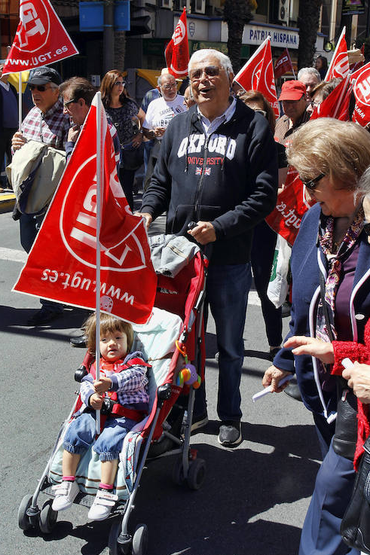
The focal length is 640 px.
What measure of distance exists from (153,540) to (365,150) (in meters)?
2.03

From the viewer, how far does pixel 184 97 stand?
8.94m

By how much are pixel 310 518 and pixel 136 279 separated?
4.07ft

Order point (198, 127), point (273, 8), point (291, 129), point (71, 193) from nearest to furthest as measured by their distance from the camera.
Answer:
point (71, 193) → point (198, 127) → point (291, 129) → point (273, 8)

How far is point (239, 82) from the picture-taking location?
7061mm

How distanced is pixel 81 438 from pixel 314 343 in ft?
4.43

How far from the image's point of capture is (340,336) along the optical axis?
7.55 ft

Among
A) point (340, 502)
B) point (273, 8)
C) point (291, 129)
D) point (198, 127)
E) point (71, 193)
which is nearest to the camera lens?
point (340, 502)

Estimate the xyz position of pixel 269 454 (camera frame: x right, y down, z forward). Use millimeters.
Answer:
(505, 1059, 3862)

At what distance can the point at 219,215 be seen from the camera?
11.7ft

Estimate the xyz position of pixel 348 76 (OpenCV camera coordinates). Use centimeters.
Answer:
(150, -184, 582)

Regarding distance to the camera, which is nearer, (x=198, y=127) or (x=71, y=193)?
(x=71, y=193)

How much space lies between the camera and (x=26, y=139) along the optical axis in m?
5.73

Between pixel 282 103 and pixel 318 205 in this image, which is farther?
pixel 282 103

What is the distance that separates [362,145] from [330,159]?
14 cm

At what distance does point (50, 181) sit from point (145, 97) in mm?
4400

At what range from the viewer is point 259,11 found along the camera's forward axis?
3039cm

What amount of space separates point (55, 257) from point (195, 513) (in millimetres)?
1488

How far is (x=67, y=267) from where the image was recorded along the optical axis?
2.90 m

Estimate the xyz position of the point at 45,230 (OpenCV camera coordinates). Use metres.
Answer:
(-0.62, -0.21, 2.86)

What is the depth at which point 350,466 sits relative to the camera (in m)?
2.25

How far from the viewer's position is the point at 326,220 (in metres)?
2.42

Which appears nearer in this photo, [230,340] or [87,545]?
[87,545]
